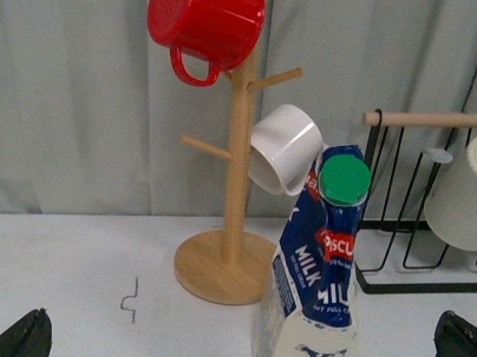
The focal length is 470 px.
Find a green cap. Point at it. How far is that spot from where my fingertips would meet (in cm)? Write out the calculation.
Where the fingertips would meet: at (232, 315), depth ≈ 10.2 cm
Green cap: at (345, 173), depth ≈ 29.1 cm
Ahead = object depth - fingertip depth = 29.1 - 10.2 = 18.9 cm
Right of the fingertips ≈ 8.6 cm
Down from the fingertips ≈ -4.7 cm
Straight-line distance = √(ahead² + right² + down²) = √(18.9² + 8.6² + (-4.7)²) = 21.3 cm
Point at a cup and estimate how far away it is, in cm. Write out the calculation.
Location: (206, 13)
Edge pixels: (147, 6), (255, 44)
Apparent size = √((255 - 147)² + (44 - 6)²) = 114 px
Real size ≈ 9.1 cm
Depth = focal length · real size / apparent size = 470 · 9.1 / 114 = 37.5 cm
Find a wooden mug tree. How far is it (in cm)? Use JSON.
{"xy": [221, 266], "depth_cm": 51.4}
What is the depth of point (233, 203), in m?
0.474
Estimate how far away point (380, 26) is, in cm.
48.3
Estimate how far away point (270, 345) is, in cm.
36.0
